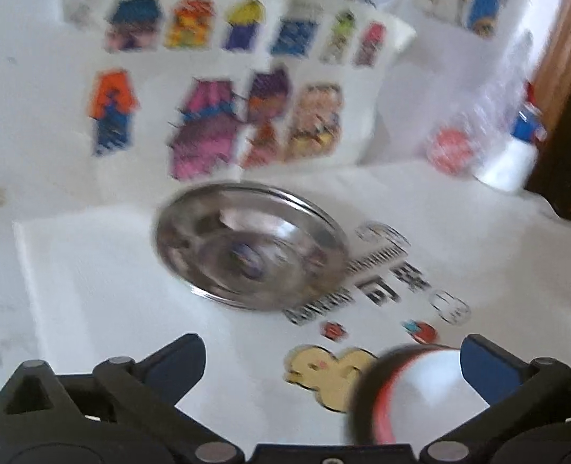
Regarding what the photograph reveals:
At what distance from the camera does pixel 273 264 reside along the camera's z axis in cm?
34.7

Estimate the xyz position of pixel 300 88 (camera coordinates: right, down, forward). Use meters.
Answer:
(0.014, -0.167, 0.440)

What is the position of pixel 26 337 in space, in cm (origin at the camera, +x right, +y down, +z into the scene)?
(-20.7, 7.9, 25.6)

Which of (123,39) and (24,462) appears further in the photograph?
(123,39)

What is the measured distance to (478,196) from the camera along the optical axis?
58.3 centimetres

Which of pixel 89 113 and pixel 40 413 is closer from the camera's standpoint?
pixel 40 413

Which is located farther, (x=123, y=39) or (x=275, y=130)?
(x=275, y=130)

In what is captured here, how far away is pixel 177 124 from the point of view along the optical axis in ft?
1.246

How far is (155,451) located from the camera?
0.189 feet

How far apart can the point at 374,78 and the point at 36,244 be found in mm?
445

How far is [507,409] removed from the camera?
0.066 meters

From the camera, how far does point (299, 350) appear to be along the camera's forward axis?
0.942ft

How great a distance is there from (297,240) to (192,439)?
312 mm

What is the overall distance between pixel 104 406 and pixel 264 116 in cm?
38.6

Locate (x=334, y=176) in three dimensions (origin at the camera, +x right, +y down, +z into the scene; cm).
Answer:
(6.5, -7.5, 52.8)

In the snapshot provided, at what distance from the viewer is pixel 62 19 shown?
25.1 centimetres

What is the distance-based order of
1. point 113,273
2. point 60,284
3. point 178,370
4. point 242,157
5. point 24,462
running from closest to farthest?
point 24,462 < point 178,370 < point 60,284 < point 113,273 < point 242,157

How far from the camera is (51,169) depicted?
1.061ft

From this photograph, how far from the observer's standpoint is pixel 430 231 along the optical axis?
465 millimetres

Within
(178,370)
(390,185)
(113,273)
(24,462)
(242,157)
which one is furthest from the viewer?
(390,185)

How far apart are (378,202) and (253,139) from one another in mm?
178

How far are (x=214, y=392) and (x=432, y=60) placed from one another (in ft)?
1.769

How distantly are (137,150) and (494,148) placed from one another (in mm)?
520
